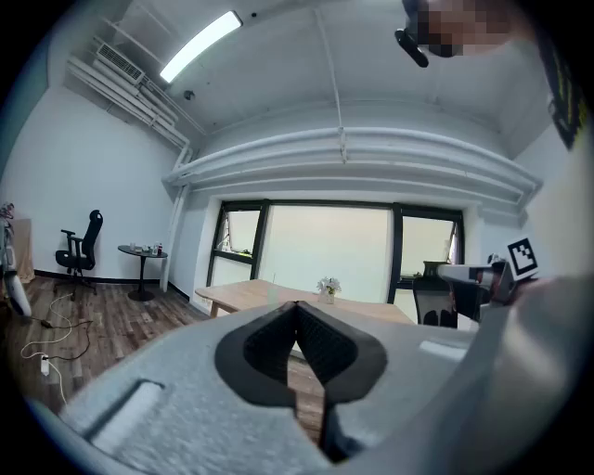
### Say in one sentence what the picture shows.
The picture shows a gripper with dark jaws in a room with a wooden table, a window, office chairs and a small round table.

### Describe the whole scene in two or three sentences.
A fisheye view looks past a gripper with dark jaws into a room with pale walls, a wood-look floor and white pipes running along the walls. A wooden table with a small vase of flowers stands in front of a dark-framed window, and a small round dark table and a black office chair are to the left. A bright rectangular light is on the ceiling, and a person's blurred face shows at the upper right.

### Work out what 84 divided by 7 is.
84 divided by 7 is 12.

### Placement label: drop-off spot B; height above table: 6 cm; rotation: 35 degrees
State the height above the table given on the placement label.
The height given is 6 cm.

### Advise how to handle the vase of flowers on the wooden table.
Grip the vase gently around its body and keep it upright, without squeezing the flowers.

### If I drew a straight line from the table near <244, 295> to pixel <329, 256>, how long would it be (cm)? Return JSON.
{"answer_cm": 106}

